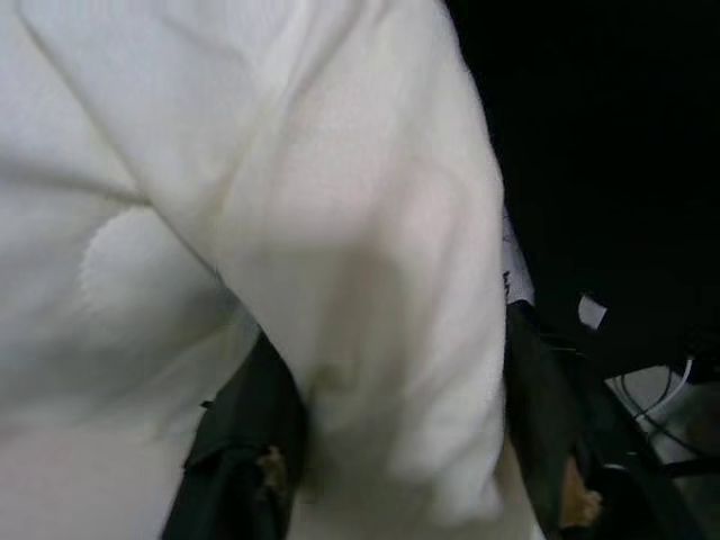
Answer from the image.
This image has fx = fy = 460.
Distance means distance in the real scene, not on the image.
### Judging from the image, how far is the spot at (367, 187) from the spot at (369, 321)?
Measured in 3D, the distance from the spot at (367, 187) to the spot at (369, 321) is 2.0 cm.

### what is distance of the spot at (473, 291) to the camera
The estimated depth of the spot at (473, 291) from the camera is 7.2 cm.

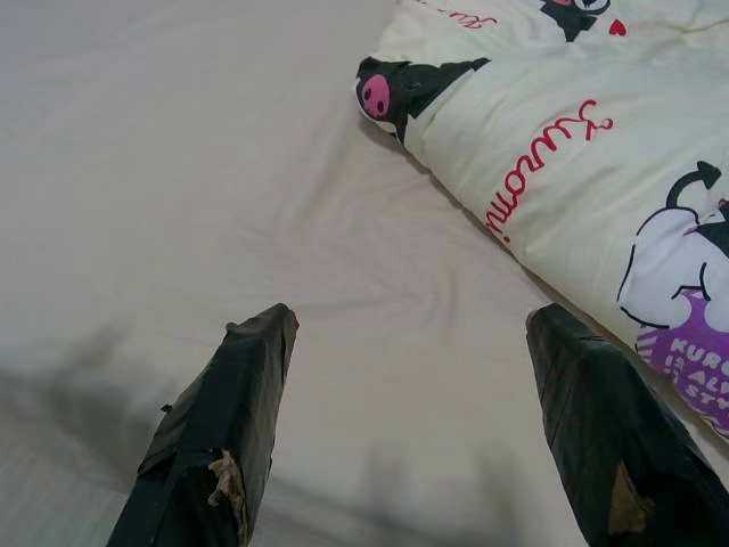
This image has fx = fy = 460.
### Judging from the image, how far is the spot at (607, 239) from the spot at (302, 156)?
Measured in 3D, the distance from the spot at (607, 239) to the spot at (302, 156) is 31.3 cm.

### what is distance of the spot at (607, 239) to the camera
The estimated depth of the spot at (607, 239) from the camera is 31.1 cm.

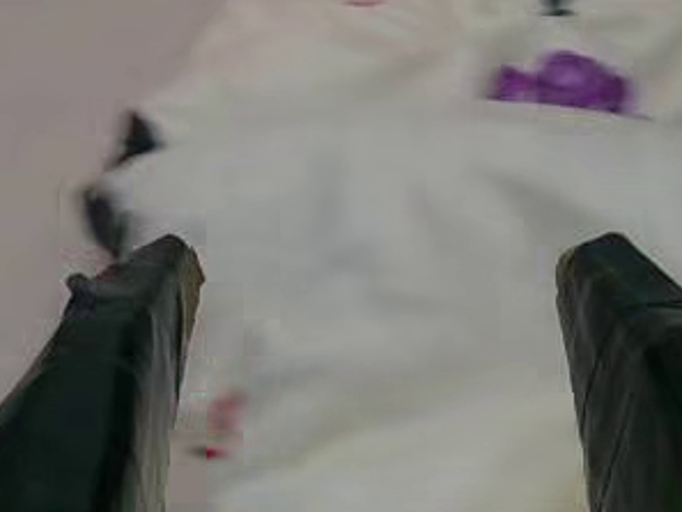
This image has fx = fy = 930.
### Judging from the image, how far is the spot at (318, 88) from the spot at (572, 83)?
Measured in 3D, the distance from the spot at (318, 88) to the spot at (572, 83) is 13.2 cm.

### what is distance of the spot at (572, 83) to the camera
The estimated depth of the spot at (572, 83) from the camera is 48.5 cm.

